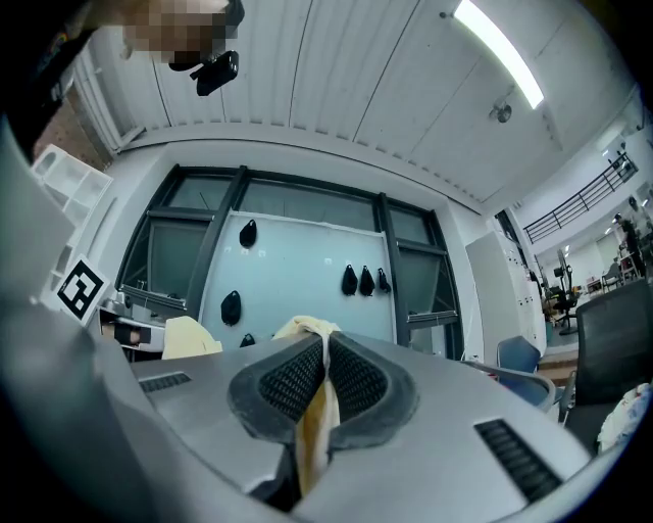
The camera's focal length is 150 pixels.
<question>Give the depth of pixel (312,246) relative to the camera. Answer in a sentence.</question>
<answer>The z-distance from the camera to pixel (312,246) is 55.3 inches.</answer>
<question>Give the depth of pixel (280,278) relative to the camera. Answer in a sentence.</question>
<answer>The z-distance from the camera to pixel (280,278) is 48.1 inches.</answer>
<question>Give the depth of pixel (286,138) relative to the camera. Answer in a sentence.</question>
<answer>The z-distance from the camera to pixel (286,138) is 52.7 inches.</answer>
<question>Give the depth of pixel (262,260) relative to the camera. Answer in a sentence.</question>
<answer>The z-distance from the camera to pixel (262,260) is 48.8 inches.</answer>
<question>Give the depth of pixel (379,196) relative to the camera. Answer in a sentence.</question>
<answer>The z-distance from the camera to pixel (379,196) is 72.2 inches.</answer>
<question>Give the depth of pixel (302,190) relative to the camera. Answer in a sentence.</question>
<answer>The z-distance from the camera to pixel (302,190) is 67.3 inches.</answer>
